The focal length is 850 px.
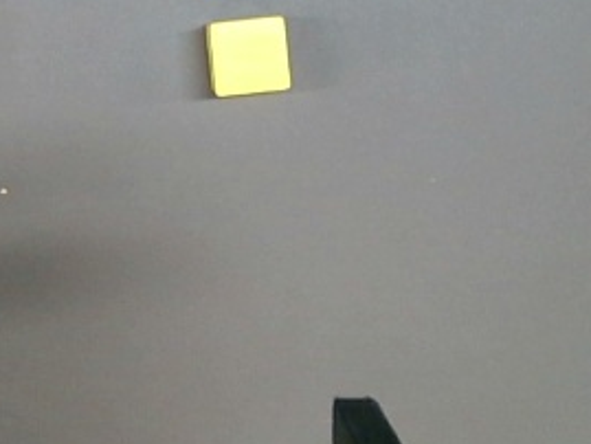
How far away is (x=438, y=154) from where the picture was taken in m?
0.639

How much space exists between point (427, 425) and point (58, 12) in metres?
0.409

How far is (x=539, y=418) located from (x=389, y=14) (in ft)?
1.054

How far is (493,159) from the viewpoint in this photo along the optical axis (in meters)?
0.645

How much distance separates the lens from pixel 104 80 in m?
0.590

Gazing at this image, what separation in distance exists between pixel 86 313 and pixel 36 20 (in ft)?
0.714

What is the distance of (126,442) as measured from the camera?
65.3 cm

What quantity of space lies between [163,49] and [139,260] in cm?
15.5

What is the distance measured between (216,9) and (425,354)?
0.974 feet

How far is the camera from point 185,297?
0.635 m

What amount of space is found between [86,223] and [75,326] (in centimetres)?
7.9

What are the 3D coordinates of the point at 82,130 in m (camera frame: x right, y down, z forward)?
(-0.152, -0.065, 0.595)

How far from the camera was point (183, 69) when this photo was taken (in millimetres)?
597

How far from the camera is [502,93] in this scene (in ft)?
2.084

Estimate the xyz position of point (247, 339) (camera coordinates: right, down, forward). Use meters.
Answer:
(-0.038, 0.086, 0.649)

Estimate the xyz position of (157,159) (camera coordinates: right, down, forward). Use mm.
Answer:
(-100, -45, 609)

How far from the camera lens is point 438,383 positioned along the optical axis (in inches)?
26.68

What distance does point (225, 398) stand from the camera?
0.657 metres
